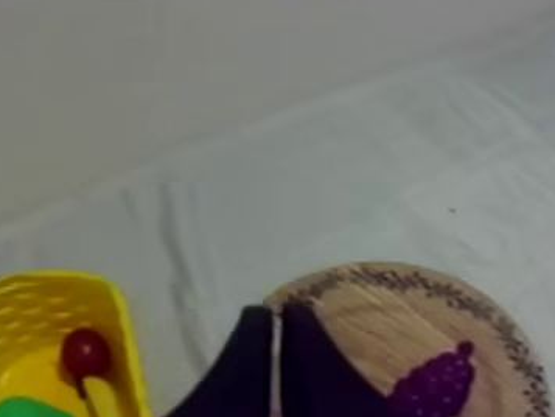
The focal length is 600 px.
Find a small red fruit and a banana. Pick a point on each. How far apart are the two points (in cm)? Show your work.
Small red fruit: at (86, 352), depth ≈ 52.2 cm
Banana: at (108, 411), depth ≈ 50.1 cm
Offset across the image ≈ 5.5 cm
Depth offset = 52.2 - 50.1 = 2.1 cm
Distance = sqrt(offset across the image^2 + depth offset^2) = sqrt(5.5^2 + 2.1^2) = 5.9 cm
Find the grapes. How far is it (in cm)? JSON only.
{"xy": [436, 386], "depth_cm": 51.2}
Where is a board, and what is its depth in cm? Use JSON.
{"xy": [378, 329], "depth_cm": 57.7}
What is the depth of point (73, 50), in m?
0.602
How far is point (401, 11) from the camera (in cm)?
78.9
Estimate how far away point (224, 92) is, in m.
0.737
